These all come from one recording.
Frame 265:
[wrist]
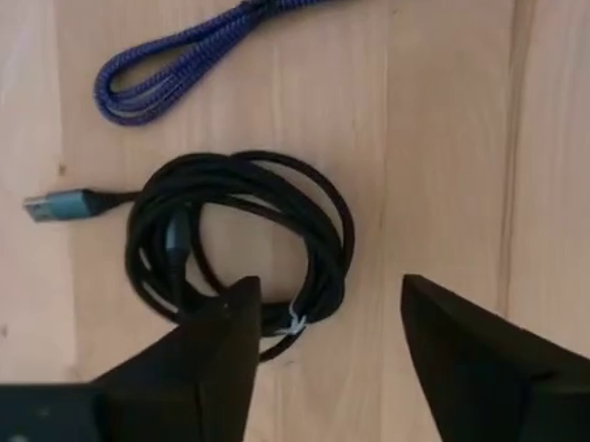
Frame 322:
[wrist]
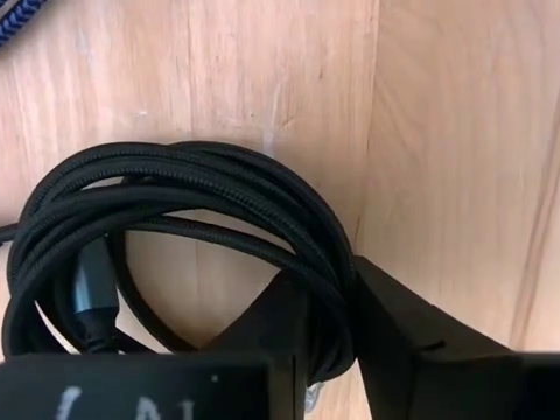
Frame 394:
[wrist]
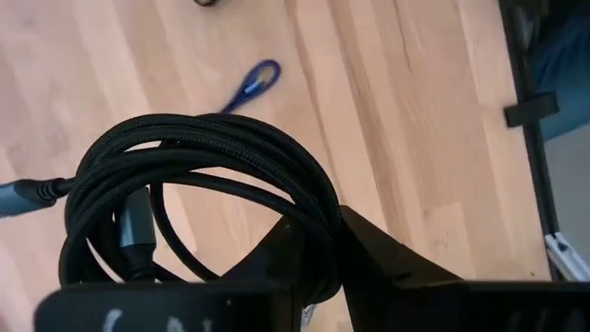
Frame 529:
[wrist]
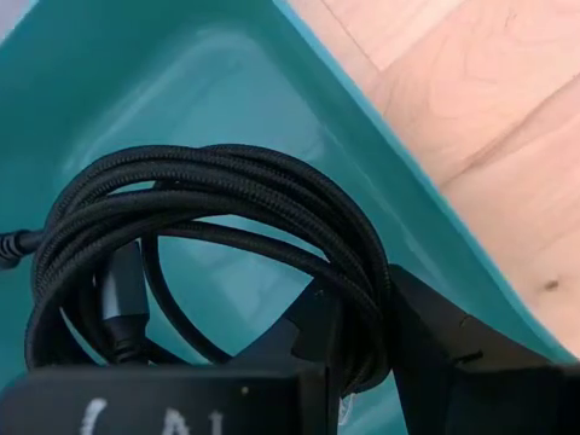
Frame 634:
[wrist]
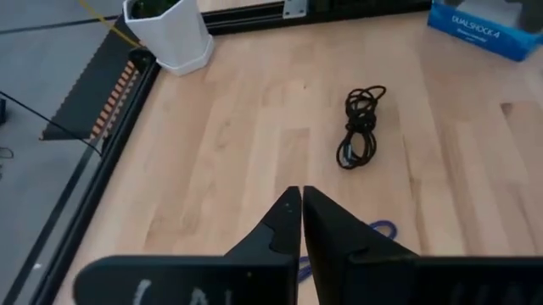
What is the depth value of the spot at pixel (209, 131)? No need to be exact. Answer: about 49 centimetres
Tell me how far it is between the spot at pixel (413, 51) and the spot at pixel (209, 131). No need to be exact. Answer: about 40 centimetres
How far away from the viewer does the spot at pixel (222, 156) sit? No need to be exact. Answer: about 46 centimetres
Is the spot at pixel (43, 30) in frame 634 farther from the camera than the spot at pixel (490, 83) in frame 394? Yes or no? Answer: yes
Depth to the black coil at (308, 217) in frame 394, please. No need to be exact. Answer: about 9 centimetres
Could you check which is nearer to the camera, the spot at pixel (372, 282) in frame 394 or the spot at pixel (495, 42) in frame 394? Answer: the spot at pixel (372, 282) in frame 394
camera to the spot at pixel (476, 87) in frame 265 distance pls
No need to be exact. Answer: about 16 centimetres
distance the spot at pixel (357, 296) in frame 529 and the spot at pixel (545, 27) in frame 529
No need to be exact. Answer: about 12 centimetres
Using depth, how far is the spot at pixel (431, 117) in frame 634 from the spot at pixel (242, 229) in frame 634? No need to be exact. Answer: about 33 centimetres
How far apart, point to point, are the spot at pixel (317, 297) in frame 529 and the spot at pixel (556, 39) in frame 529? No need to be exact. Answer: about 13 centimetres
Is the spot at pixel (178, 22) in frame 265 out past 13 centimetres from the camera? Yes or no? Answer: yes
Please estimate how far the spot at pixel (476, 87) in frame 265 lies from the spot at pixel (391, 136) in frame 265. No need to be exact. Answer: about 4 centimetres
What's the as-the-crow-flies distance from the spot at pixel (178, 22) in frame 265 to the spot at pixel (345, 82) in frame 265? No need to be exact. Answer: about 7 centimetres
